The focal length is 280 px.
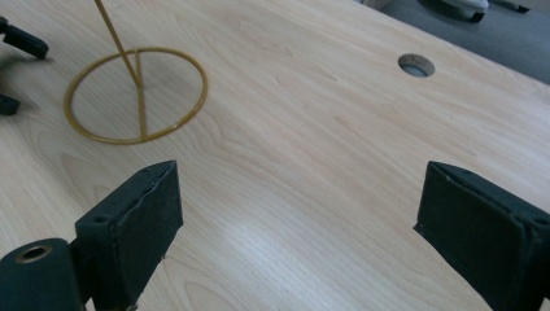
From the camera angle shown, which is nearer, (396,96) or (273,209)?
(273,209)

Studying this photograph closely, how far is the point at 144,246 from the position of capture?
0.07 m

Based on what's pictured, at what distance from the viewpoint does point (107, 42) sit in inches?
14.99

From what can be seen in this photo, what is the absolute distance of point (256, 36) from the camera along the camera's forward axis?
0.40 metres

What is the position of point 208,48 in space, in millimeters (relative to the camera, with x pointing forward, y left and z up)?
(380, 90, 144)

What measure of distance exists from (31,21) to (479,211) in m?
0.56

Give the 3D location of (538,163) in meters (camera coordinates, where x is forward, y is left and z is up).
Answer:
(0.295, -0.279, -0.009)

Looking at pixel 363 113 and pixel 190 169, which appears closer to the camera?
pixel 190 169

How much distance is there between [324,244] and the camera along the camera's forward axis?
238 mm

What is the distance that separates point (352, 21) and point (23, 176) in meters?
0.45

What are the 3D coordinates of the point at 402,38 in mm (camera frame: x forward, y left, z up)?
(413, -189, 173)

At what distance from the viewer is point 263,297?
0.21m

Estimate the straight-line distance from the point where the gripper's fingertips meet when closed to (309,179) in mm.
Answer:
163

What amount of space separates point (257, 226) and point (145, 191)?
180 millimetres

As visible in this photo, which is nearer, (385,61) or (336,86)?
(336,86)

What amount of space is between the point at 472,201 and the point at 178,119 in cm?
28.6

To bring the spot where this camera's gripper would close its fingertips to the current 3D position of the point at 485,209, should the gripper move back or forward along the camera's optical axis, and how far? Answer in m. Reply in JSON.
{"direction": "back", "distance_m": 0.044}

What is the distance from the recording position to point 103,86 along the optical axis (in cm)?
33.3

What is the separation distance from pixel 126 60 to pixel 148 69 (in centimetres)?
3.5

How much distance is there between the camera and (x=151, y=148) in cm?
28.5

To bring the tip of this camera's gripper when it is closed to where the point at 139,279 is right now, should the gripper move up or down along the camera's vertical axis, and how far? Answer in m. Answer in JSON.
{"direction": "down", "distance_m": 0.024}

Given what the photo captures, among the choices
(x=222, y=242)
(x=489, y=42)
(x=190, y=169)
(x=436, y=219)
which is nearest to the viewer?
(x=436, y=219)

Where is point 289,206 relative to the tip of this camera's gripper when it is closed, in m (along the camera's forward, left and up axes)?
(0.143, -0.005, -0.040)

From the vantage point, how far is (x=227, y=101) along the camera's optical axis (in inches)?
12.84

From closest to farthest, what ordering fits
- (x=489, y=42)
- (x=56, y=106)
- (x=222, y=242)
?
(x=222, y=242), (x=56, y=106), (x=489, y=42)

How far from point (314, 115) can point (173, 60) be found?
19.8 centimetres

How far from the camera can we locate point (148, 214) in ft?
0.24
